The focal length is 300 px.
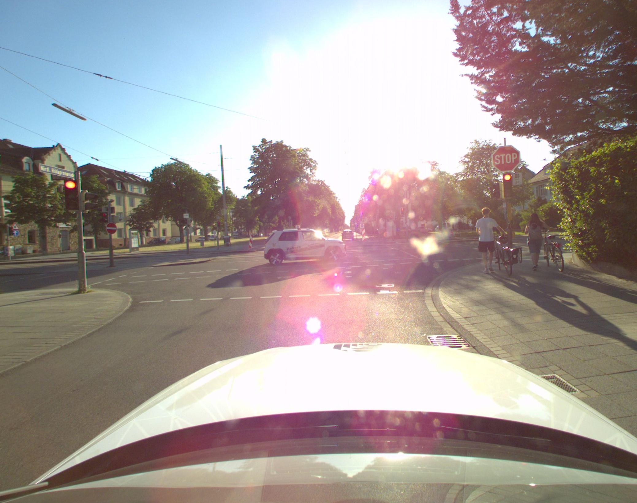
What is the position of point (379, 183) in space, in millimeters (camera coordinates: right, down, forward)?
(9405, -10263, 43871)

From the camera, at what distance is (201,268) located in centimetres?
1408

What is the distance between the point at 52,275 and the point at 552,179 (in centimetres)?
2006

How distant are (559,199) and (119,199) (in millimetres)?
75780

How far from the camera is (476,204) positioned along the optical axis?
1243 inches

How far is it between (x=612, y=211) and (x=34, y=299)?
14.0 m

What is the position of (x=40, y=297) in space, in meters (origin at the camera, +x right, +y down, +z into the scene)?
(-7.18, 1.14, 8.84)

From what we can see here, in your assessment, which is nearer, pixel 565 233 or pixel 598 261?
pixel 598 261

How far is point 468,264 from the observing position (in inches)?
431

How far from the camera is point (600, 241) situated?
20.8 feet

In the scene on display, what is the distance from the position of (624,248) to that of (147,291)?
12000 millimetres

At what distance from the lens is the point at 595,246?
668 cm

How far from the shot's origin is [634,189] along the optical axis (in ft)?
16.4

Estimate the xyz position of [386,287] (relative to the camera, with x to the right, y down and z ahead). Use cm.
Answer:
(179, 92, 759)

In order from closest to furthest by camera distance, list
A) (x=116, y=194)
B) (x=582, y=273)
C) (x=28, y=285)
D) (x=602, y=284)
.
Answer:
(x=602, y=284) → (x=582, y=273) → (x=28, y=285) → (x=116, y=194)

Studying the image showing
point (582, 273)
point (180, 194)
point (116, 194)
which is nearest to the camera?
point (582, 273)

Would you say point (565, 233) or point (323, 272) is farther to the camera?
point (323, 272)

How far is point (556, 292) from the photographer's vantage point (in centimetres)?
530

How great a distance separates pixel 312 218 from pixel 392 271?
165 ft

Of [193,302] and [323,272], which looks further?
[323,272]

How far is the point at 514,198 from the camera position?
29.1m

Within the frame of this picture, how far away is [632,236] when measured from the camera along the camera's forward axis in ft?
17.8

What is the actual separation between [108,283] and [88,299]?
409cm
